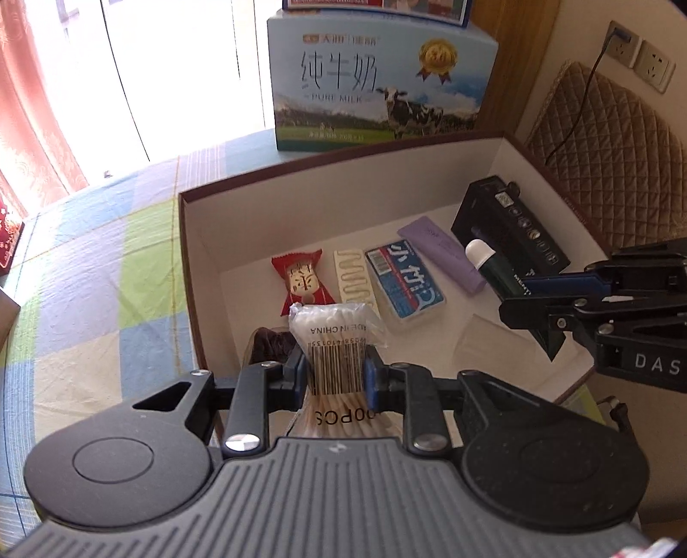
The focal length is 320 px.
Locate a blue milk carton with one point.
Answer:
(378,86)

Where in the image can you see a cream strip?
[354,279]

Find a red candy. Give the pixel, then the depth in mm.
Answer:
(300, 279), 291 mm

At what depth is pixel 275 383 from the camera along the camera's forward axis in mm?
103

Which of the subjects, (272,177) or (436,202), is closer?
(272,177)

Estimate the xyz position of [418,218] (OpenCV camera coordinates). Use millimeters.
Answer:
(96, -66, 370)

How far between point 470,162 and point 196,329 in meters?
0.317

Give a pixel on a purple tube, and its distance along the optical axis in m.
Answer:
[446, 253], 0.321 m

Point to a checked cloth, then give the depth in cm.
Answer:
[94, 266], 32.0 cm

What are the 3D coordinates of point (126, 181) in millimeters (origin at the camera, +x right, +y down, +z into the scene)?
(-329, -143, 405)

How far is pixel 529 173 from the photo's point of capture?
0.952 ft

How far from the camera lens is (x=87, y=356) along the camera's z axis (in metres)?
0.259

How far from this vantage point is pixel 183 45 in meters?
1.001

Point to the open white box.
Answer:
[201,240]

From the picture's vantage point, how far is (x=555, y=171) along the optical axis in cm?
59.1

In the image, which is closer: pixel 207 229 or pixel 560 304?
pixel 560 304

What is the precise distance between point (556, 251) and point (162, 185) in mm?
496

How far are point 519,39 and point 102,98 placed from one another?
153.8 cm

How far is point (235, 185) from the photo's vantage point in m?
0.242

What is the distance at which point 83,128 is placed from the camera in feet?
2.999

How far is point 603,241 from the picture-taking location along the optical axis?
0.735 ft

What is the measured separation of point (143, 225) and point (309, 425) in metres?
0.354

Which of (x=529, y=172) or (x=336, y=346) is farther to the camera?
(x=529, y=172)
